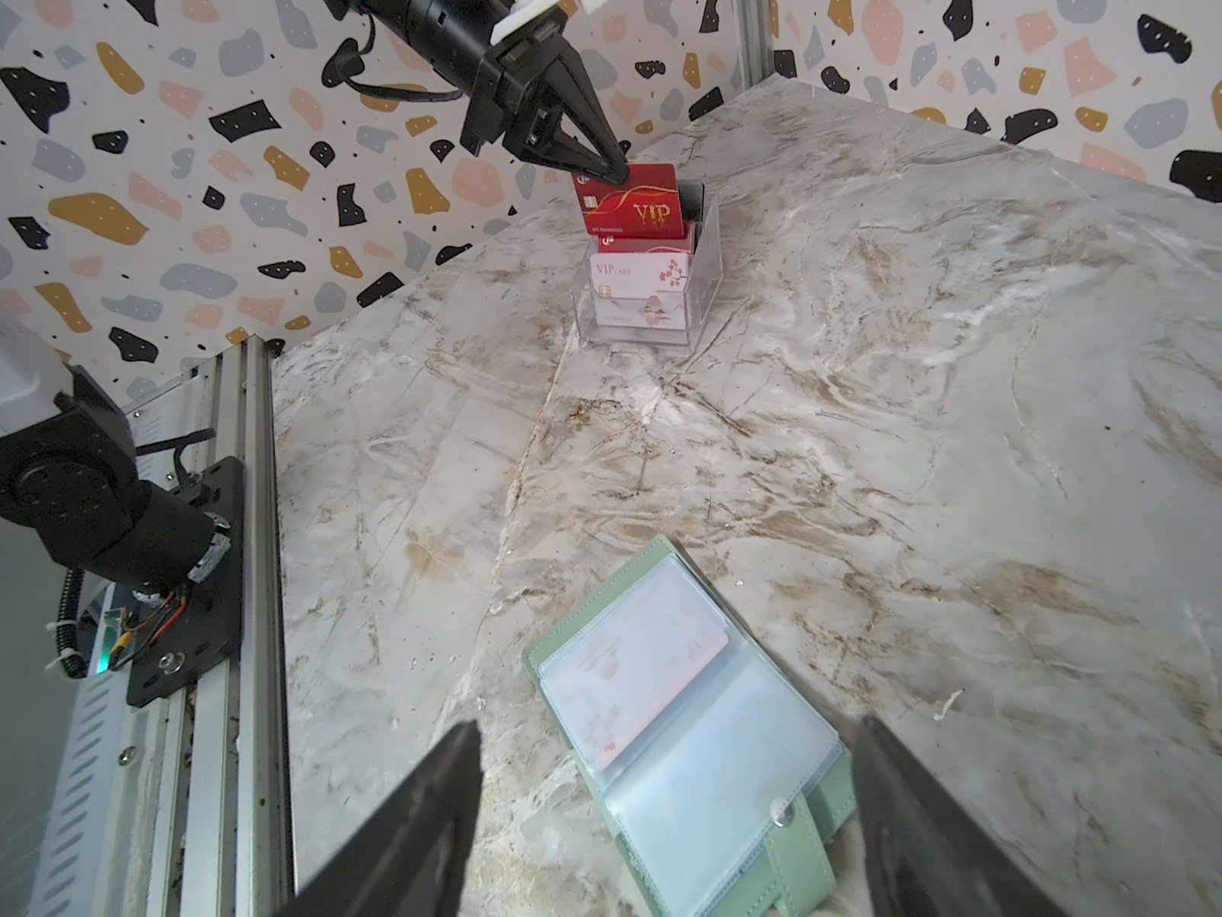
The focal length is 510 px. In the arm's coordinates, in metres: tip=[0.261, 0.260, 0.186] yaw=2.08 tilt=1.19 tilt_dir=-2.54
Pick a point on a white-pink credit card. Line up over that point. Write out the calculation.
White-pink credit card: pixel (634, 660)
Where the gripper would land: (745, 843)
Error right in the picture ≈ -0.050 m
Error up in the picture ≈ 0.074 m
Picture right, in the arm's axes = (cos(yaw), sin(yaw)) = (cos(2.08), sin(2.08)) = (-0.487, 0.873)
Picture up, in the arm's axes = (-sin(yaw), cos(yaw)) = (-0.873, -0.487)
Move = error right * picture right + error up * picture up = -0.050 * (-0.487, 0.873) + 0.074 * (-0.873, -0.487) = (-0.040, -0.080) m
Goal = tip + move = (0.261, 0.260) + (-0.040, -0.080) = (0.221, 0.180) m
Distance to move = sqrt((-0.040)^2 + (-0.080)^2) = 0.089 m
Lined up before the move (within 0.02 m)? 0.089 >= 0.02, so no
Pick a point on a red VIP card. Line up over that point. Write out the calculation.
Red VIP card: pixel (634, 208)
Where the gripper would land: (745, 843)
Error right in the picture ≈ -0.039 m
Error up in the picture ≈ 0.369 m
Picture right, in the arm's axes = (cos(yaw), sin(yaw)) = (cos(2.08), sin(2.08)) = (-0.487, 0.873)
Picture up, in the arm's axes = (-sin(yaw), cos(yaw)) = (-0.873, -0.487)
Move = error right * picture right + error up * picture up = -0.039 * (-0.487, 0.873) + 0.369 * (-0.873, -0.487) = (-0.303, -0.214) m
Goal = tip + move = (0.261, 0.260) + (-0.303, -0.214) = (-0.042, 0.046) m
Distance to move = sqrt((-0.303)^2 + (-0.214)^2) = 0.371 m
Lined up before the move (within 0.02 m)? 0.371 >= 0.02, so no
